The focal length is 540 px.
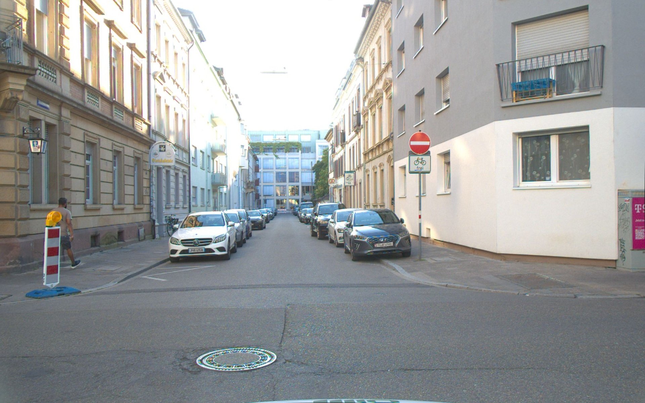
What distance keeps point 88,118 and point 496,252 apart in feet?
43.6

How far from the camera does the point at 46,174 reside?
48.6 feet

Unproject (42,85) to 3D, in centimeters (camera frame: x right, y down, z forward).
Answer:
(-728, -274, 1384)

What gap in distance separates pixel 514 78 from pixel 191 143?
90.6 ft

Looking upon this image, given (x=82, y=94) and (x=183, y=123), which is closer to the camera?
(x=82, y=94)

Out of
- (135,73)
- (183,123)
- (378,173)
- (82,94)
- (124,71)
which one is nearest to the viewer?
(82,94)

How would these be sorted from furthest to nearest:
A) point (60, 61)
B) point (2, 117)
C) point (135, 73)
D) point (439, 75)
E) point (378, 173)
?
point (378, 173)
point (135, 73)
point (439, 75)
point (60, 61)
point (2, 117)

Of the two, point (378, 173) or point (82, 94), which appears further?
point (378, 173)

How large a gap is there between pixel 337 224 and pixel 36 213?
11.5 meters

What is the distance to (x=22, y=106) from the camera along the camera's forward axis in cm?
1296

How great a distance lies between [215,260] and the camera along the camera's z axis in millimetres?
16541

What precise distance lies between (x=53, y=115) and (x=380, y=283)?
33.4ft

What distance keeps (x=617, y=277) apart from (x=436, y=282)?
3576mm

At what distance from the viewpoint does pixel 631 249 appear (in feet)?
37.9

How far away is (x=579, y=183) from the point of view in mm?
12741

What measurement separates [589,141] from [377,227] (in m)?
6.02

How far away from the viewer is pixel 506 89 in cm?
1351

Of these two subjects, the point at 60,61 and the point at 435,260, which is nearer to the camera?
the point at 435,260

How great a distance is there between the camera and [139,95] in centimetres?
2450

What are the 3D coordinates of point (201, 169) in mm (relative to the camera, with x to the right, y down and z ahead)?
(-9701, -2098, 41773)

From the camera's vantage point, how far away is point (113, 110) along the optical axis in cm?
2033

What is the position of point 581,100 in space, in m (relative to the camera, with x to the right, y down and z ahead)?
(5.80, -2.13, 12.40)

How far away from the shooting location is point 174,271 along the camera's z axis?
13.9 meters
